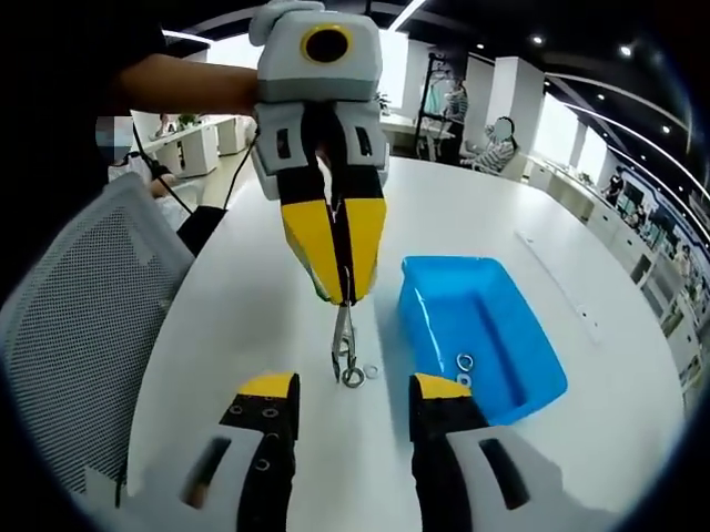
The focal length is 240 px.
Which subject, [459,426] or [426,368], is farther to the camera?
[426,368]

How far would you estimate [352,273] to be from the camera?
0.332 feet

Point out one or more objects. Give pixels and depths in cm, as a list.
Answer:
- washer [353, 378]: 18.1 cm

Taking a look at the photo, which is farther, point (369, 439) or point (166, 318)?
point (166, 318)

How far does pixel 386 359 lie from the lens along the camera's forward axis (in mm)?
197

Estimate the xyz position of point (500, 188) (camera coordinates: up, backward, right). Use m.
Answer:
(0.276, -0.645, 0.486)

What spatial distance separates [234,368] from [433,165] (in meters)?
0.786

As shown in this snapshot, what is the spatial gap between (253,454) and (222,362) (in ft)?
0.515

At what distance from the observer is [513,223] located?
1.473ft

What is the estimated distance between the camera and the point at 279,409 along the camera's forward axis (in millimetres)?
76

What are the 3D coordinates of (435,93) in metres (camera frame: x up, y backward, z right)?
(1.416, -1.394, 0.632)

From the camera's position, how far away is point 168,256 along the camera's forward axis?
0.764 feet

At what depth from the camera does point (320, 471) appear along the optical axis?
11.9 centimetres

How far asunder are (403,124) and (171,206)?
78.53 inches

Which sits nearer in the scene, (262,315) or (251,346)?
(251,346)

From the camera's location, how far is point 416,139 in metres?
1.705

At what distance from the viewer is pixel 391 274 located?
282 mm

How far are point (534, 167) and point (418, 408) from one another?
3.493 m
